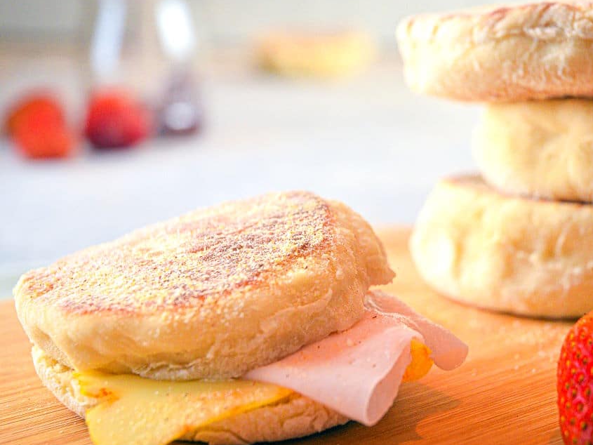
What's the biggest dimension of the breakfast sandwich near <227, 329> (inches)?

3.9in.

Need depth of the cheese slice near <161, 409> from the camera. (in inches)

10.8in.

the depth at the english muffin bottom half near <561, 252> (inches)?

14.4in.

